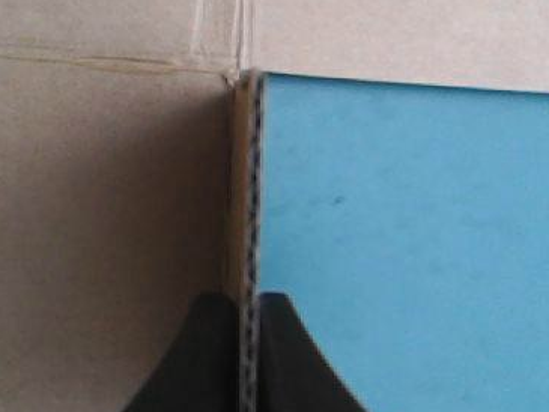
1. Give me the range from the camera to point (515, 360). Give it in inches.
Approx. 8.2 inches.
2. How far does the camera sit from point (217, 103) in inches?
Approx. 6.9 inches.
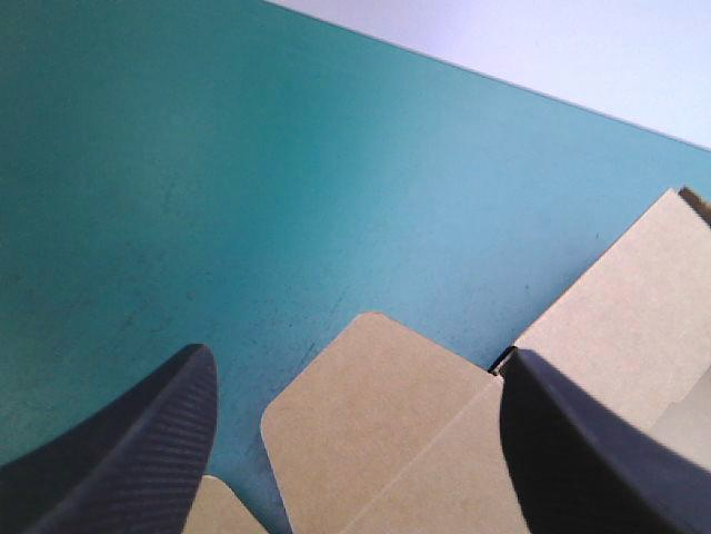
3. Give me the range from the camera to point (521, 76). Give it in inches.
Approx. 23.7 inches.
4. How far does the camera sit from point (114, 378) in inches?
Approx. 18.0 inches.
